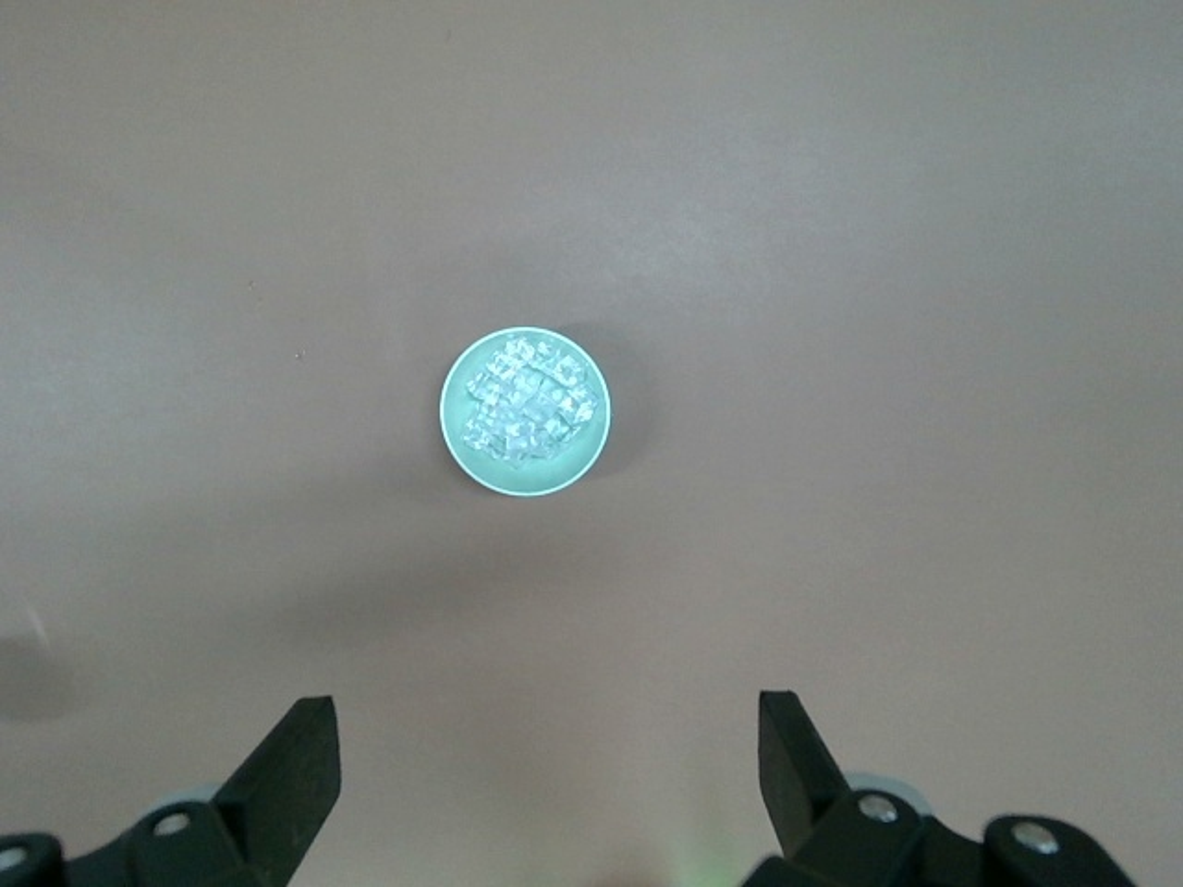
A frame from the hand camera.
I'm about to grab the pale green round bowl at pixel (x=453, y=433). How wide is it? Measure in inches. It's about 5.3 in across.
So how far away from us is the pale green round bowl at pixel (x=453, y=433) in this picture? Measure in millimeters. I'd estimate 576 mm.
